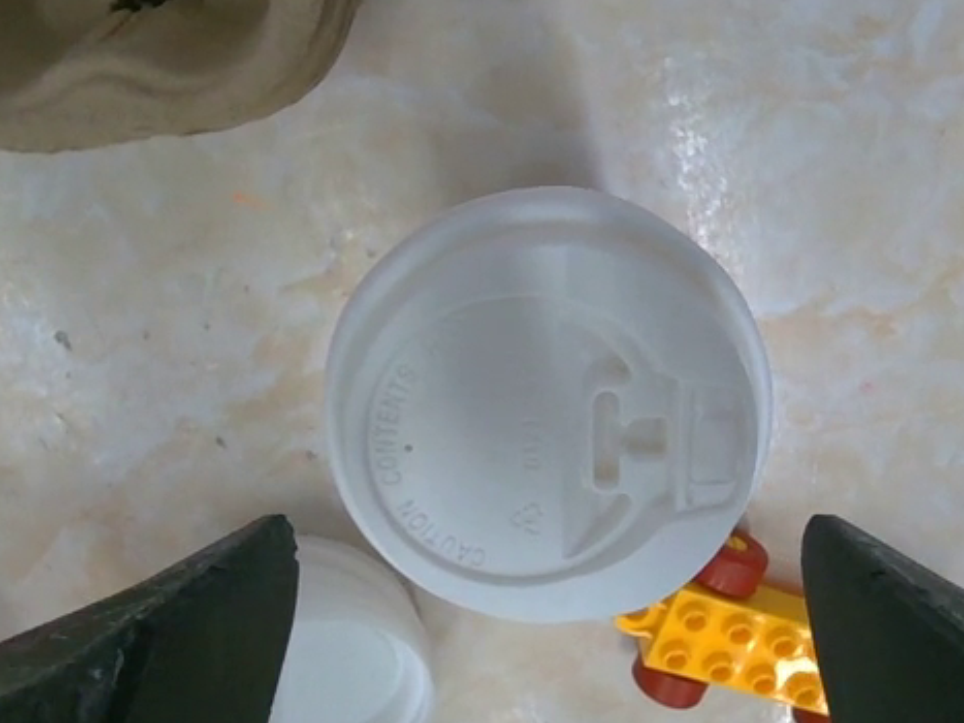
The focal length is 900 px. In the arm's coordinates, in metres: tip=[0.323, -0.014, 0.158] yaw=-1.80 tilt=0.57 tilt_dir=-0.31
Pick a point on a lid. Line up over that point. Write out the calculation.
Lid: pixel (550, 385)
Going straight down, the gripper lands at: (544, 475)
Gap right in the picture ≈ 0.002 m
Gap up in the picture ≈ 0.018 m
Picture right, in the arm's axes = (cos(yaw), sin(yaw)) = (cos(-1.80), sin(-1.80)) = (-0.227, -0.974)
Picture up, in the arm's axes = (-sin(yaw), cos(yaw)) = (0.974, -0.227)
Move = gap right × picture right + gap up × picture up = 0.002 × (-0.227, -0.974) + 0.018 × (0.974, -0.227) = (0.017, -0.006) m
Target = tip + move = (0.323, -0.014) + (0.017, -0.006) = (0.340, -0.020) m
Distance to move = √(0.017² + (-0.006)²) = 0.018 m
Lined up before the move (within 0.02 m)? 0.018 < 0.02, so yes
